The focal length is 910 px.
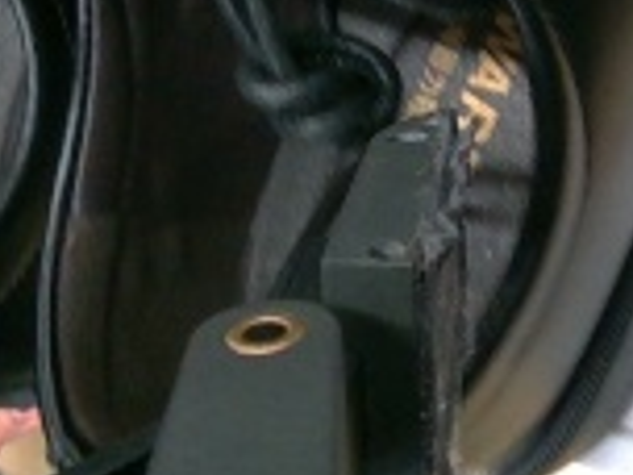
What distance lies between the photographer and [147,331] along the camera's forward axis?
0.566 ft

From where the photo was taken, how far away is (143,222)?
0.168m

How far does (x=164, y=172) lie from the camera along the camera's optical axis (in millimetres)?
168

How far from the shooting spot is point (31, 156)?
0.534 feet

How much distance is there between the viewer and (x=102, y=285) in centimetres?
16.3

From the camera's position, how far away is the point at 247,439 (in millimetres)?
65

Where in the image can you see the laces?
(268, 31)

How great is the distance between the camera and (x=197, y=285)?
0.590 ft

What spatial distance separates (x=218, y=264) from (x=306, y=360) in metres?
0.112

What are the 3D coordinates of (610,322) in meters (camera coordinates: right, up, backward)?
(0.050, -0.015, -0.152)

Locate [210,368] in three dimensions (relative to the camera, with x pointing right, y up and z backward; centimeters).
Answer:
(-0.7, -1.0, -7.2)

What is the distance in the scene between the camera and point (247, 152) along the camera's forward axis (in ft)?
0.582
